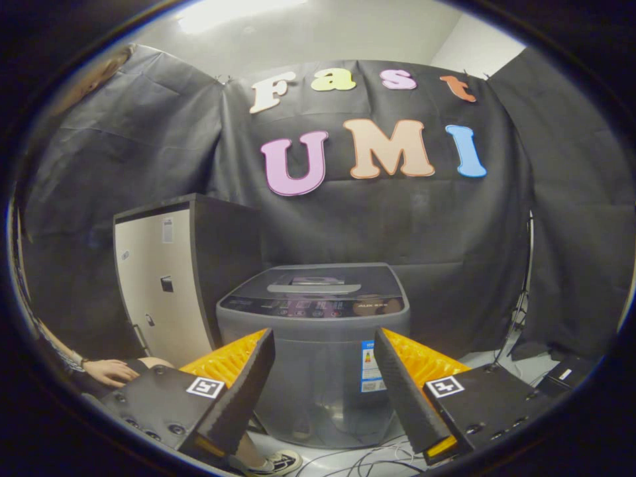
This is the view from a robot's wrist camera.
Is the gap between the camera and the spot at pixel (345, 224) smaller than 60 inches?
Yes
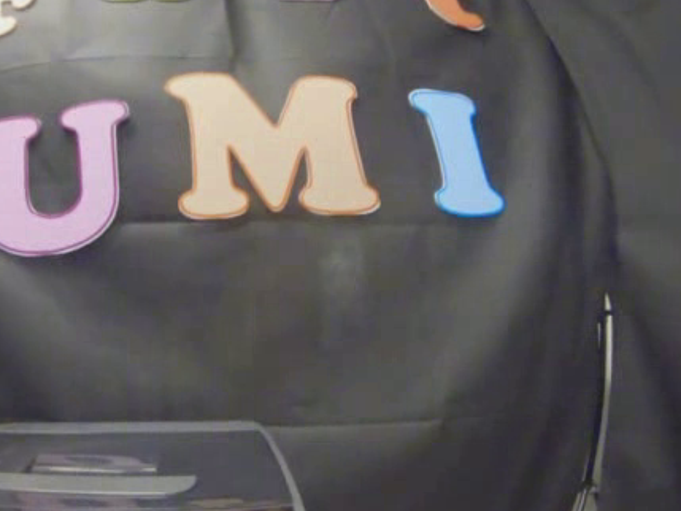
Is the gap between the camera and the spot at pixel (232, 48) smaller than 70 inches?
Yes
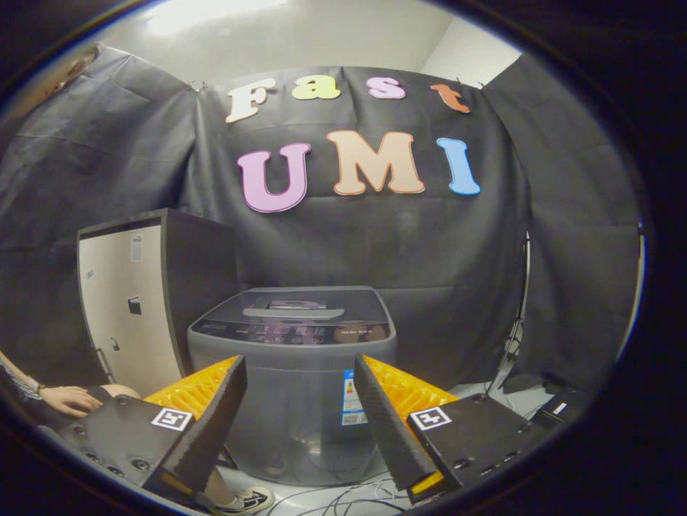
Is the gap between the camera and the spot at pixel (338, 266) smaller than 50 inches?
Yes
